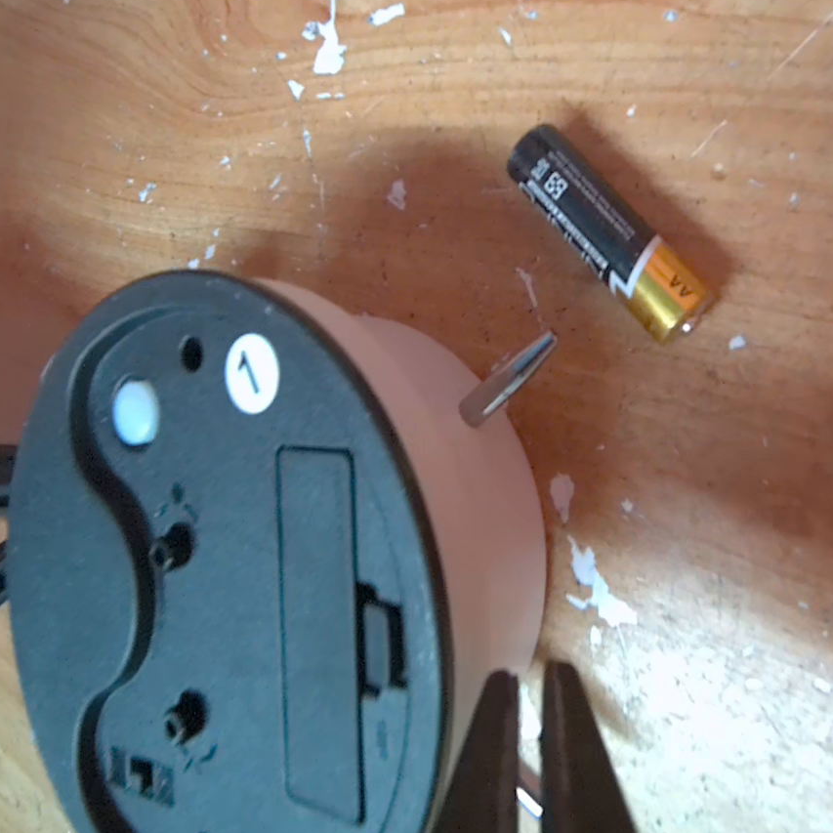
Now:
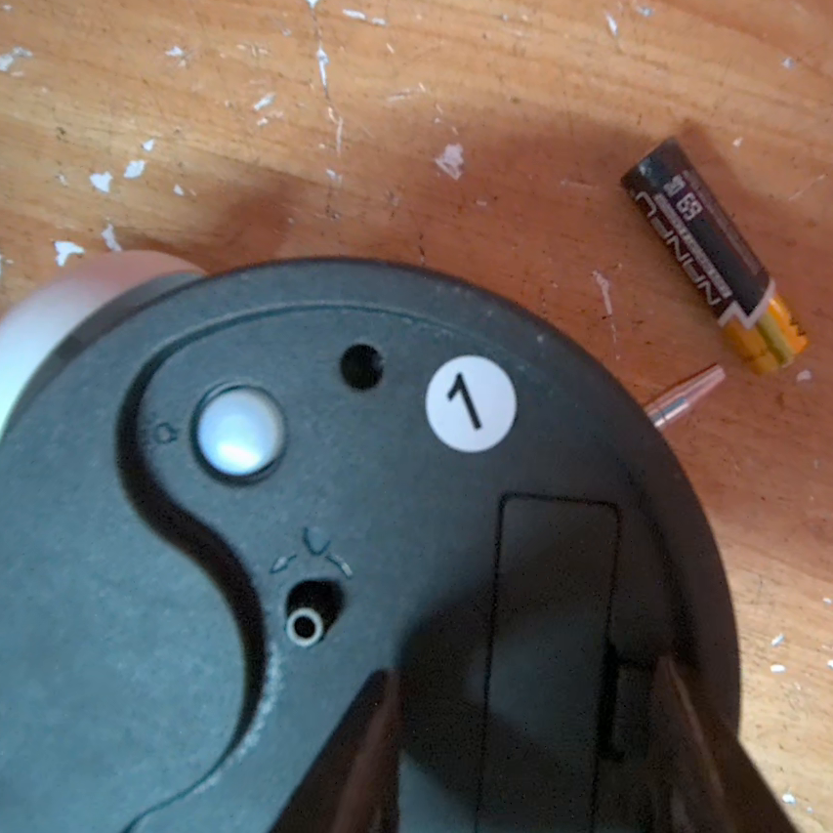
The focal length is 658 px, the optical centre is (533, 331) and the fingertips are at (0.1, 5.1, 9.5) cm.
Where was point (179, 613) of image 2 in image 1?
[105, 548]
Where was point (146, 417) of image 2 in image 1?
[91, 407]
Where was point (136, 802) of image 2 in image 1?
[94, 685]
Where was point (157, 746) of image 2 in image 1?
[100, 644]
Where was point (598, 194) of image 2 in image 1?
[511, 195]
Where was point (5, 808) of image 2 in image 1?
[36, 683]
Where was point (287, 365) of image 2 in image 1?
[155, 358]
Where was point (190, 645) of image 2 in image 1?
[112, 571]
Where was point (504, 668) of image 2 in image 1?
[290, 596]
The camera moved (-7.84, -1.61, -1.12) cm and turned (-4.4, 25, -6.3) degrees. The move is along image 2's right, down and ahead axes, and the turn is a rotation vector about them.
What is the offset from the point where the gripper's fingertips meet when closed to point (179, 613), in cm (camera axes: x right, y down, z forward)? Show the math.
Same point in image 1: (105, 548)
Lens distortion: small
With the camera's turn undone = (105, 548) rotated by (4.4, -25, 6.3) degrees = (-534, 506)
Parallax in x = -534 - 179 = -713 px
Pixels from centre = -534 - 533 = -1067 px
Depth = (focal length * move right - pixels from centre * move ahead) / parallax = (658 * (-7.84) - (-1067) * (-1.12)) / (-713) = (-5158.72 - 1195.04) / (-713) = -6353.76 / (-713) = 8.9 cm
Right of the camera: about -4.8 cm
Down from the camera: about 3.6 cm
From the fingertips = (right, down, depth) - fingertips = (-4.8, 3.6, 8.9) - (0.1, 5.1, 9.5) = (-4.9, -1.5, -0.6) cm
Between the fingers? maybe
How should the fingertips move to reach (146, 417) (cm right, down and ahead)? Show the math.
Same point in image 1: (91, 407)
Lens distortion: small
With the camera's turn undone = (91, 407) rotated by (4.4, -25, 6.3) degrees = (-560, 285)
Parallax in x = -560 - 146 = -706 px
Pixels from centre = -560 - 533 = -1093 px
Depth = (focal length * move right - pixels from centre * move ahead) / parallax = (658 * (-7.84) - (-1093) * (-1.12)) / (-706) = (-5158.72 - 1224.16) / (-706) = -6382.88 / (-706) = 9.0 cm
Right of the camera = (x - centre x) * depth / focal length = (146 - 533) * 9.0 / 658 = -5.3 cm
Down from the camera = (y - centre y) * depth / focal length = (417 - 331) * 9.0 / 658 = 1.2 cm
From the fingertips = (right, down, depth) - fingertips = (-5.3, 1.2, 9.0) - (0.1, 5.1, 9.5) = (-5.4, -3.9, -0.5) cm
Between the fingers? no
